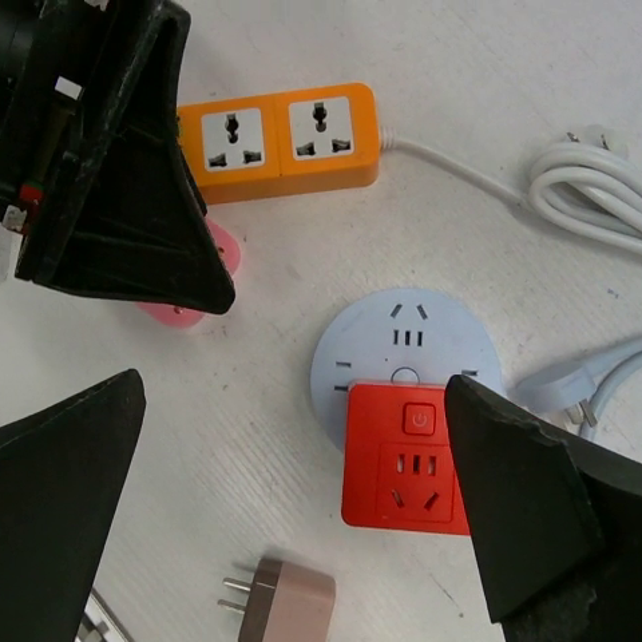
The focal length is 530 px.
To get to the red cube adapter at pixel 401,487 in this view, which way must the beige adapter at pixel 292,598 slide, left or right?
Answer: Right
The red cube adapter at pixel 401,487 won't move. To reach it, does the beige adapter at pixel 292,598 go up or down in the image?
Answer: Up
